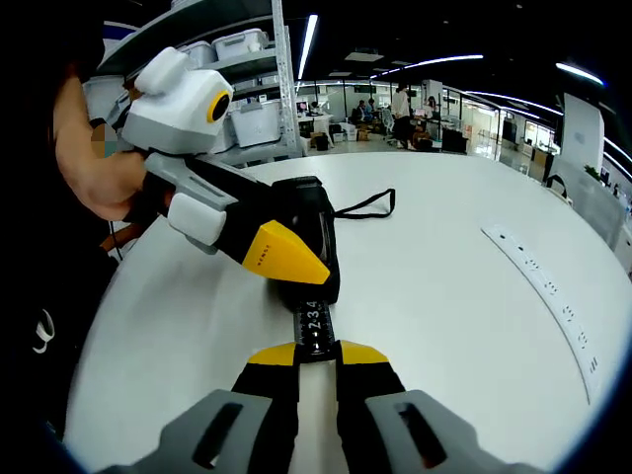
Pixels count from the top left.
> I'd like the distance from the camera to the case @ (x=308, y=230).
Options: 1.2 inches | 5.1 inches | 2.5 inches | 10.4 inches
5.1 inches
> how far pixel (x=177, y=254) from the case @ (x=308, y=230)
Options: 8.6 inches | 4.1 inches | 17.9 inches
8.6 inches
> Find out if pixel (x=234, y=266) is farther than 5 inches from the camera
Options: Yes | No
Yes
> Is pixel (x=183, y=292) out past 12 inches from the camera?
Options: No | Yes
No
